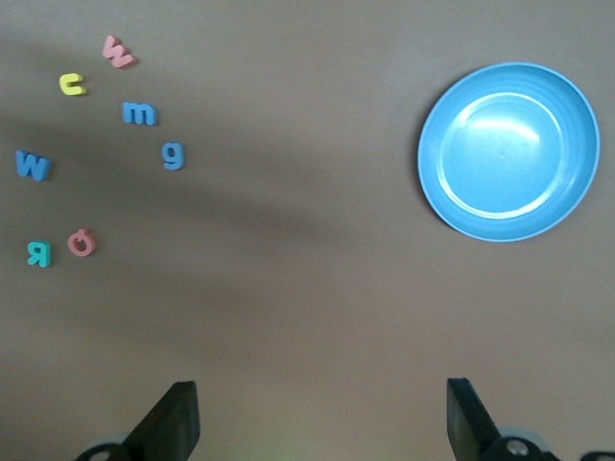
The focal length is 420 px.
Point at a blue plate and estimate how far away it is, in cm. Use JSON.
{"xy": [509, 143], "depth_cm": 48.0}
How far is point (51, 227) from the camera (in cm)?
55.2
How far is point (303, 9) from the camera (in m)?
0.463
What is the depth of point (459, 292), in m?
0.538
